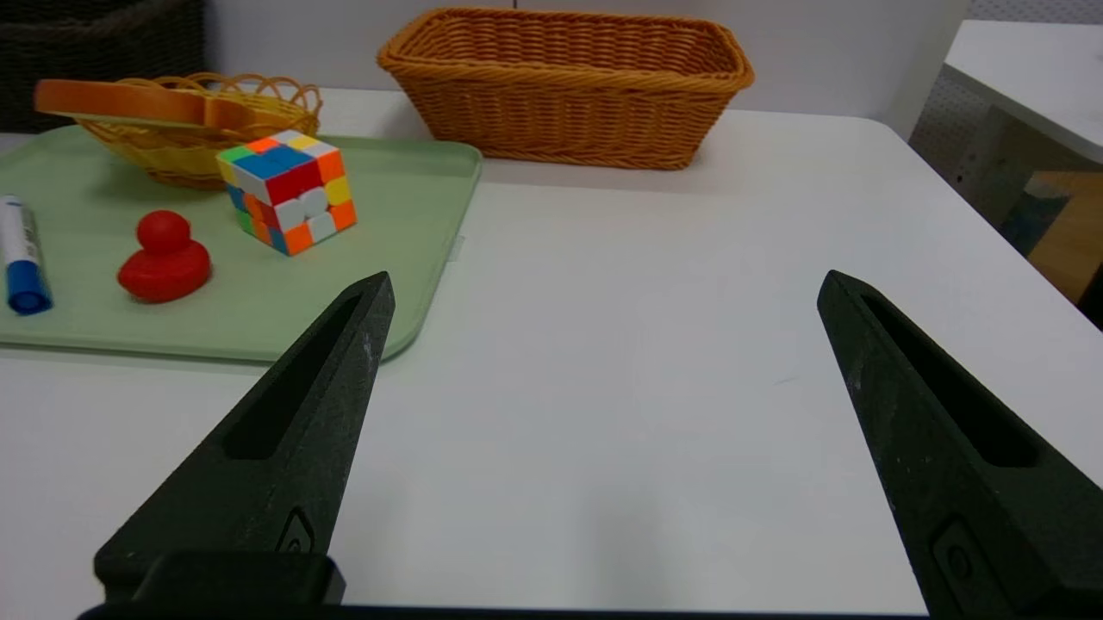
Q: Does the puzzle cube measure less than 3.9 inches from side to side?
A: yes
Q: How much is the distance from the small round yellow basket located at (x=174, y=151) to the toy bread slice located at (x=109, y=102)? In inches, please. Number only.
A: 2.6
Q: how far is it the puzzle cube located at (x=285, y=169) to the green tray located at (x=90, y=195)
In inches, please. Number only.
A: 7.9
